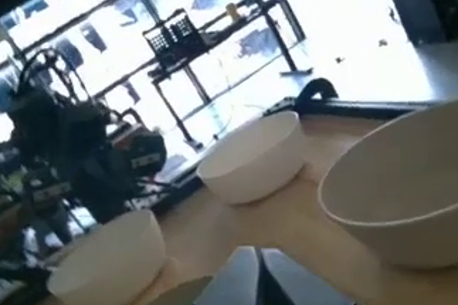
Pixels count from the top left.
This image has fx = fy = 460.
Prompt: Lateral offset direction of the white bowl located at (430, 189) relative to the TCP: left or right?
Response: right

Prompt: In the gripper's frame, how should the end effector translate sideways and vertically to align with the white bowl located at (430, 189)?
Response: right 176 mm; down 92 mm

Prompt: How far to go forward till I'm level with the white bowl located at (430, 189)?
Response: 297 mm

